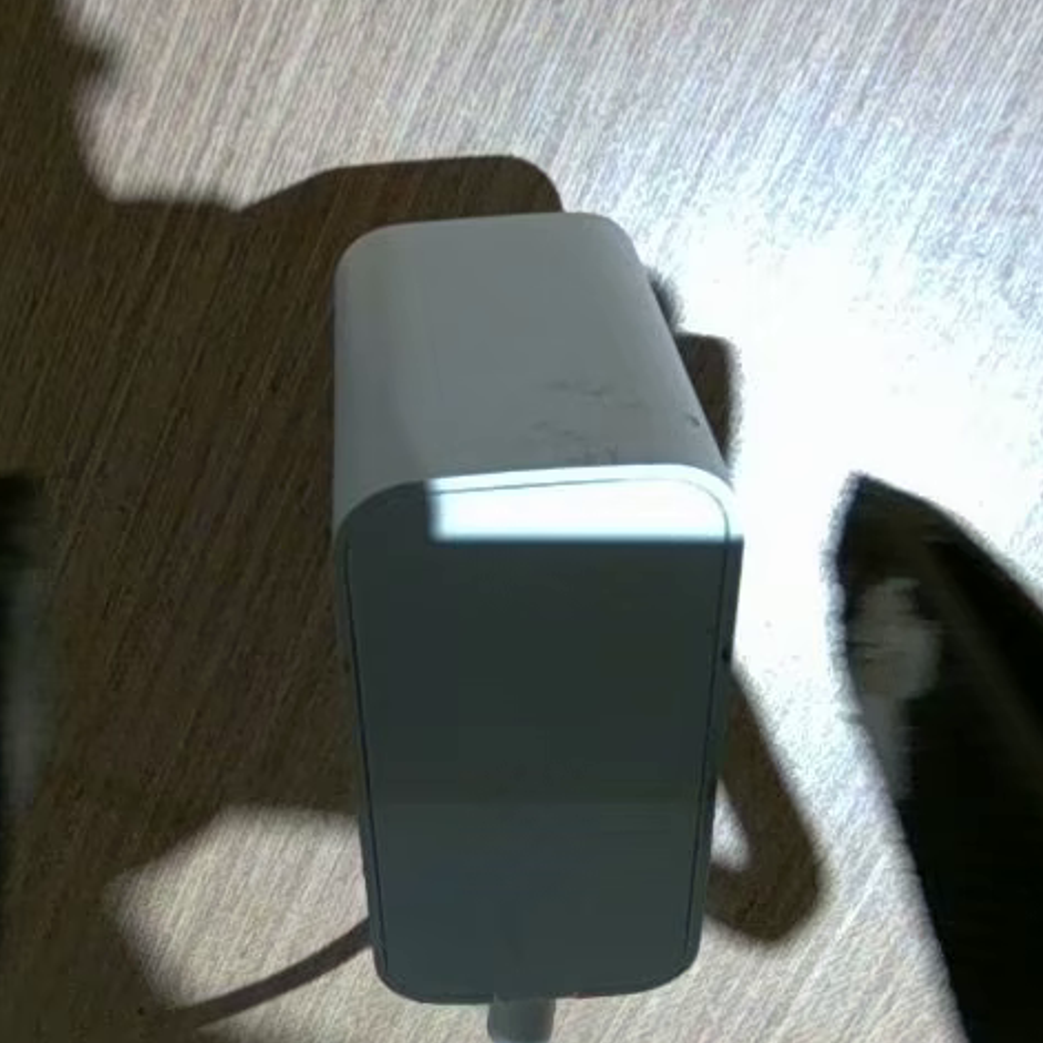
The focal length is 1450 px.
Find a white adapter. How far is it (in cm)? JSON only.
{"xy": [539, 519], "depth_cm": 9.4}
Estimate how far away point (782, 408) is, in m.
0.15
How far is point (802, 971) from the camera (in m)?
0.17
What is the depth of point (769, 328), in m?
0.14
